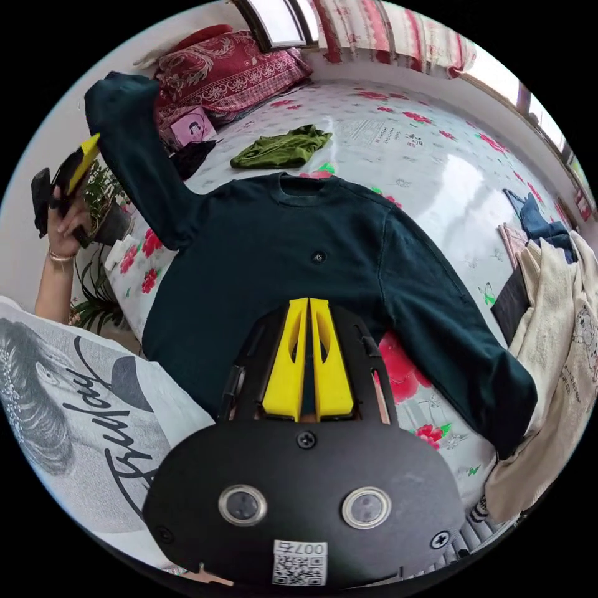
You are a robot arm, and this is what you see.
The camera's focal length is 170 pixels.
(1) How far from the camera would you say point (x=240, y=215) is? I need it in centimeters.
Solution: Roughly 37cm.
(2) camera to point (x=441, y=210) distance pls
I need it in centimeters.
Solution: Roughly 28cm.
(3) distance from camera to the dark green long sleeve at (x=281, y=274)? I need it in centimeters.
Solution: Roughly 31cm.
